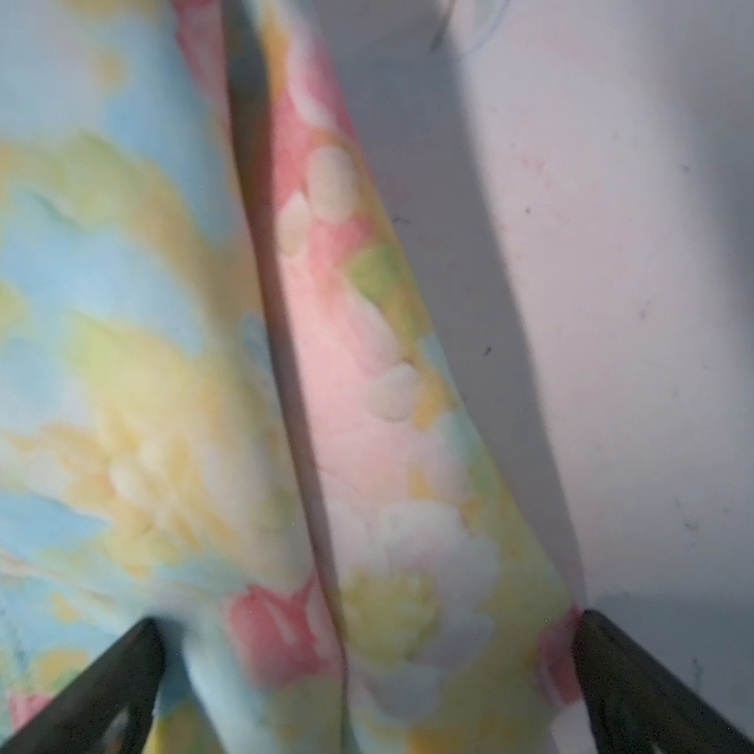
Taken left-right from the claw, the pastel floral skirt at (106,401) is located 42 millimeters to the left.
